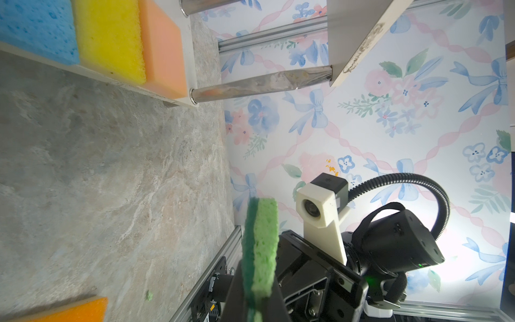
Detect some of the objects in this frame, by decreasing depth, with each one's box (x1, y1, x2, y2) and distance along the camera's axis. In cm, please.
orange sponge: [139, 0, 188, 99]; 24.5 cm
yellow sponge: [72, 0, 146, 85]; 18.3 cm

